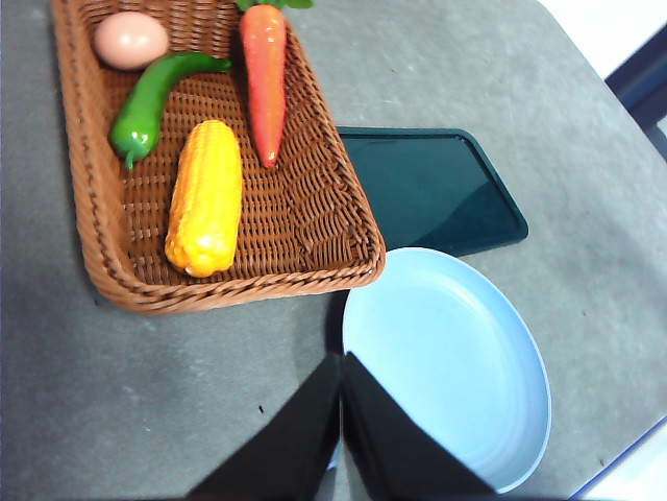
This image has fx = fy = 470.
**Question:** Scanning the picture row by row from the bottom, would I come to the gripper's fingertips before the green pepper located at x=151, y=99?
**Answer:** yes

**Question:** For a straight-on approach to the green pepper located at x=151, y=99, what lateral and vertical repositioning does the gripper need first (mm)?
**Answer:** 145 mm left, 52 mm up

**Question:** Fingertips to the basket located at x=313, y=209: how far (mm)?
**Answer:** approx. 276 mm

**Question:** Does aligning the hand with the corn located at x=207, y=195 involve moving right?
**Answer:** no

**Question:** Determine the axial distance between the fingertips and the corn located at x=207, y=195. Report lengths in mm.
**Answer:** approx. 204 mm

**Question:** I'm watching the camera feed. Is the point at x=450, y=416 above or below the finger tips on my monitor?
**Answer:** below

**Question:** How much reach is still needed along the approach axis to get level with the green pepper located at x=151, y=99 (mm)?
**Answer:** approx. 272 mm

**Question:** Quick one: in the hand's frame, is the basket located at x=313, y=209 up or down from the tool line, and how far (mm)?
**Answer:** 33 mm down

